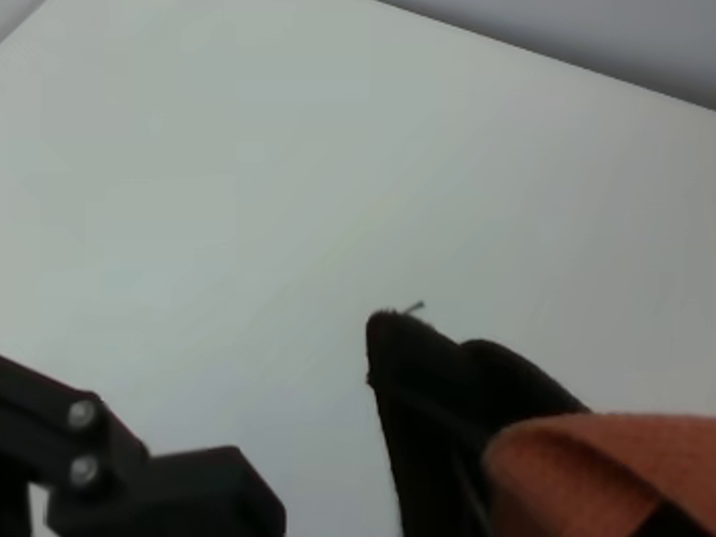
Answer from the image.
The depth at the spot at column 485, row 169 is 51 cm.
The depth at the spot at column 688, row 241 is 46 cm.
The depth at the spot at column 45, row 98 is 64 cm.
The depth at the spot at column 631, row 92 is 51 cm.
The depth at the spot at column 479, row 27 is 58 cm.
The depth at the spot at column 151, row 342 is 51 cm.
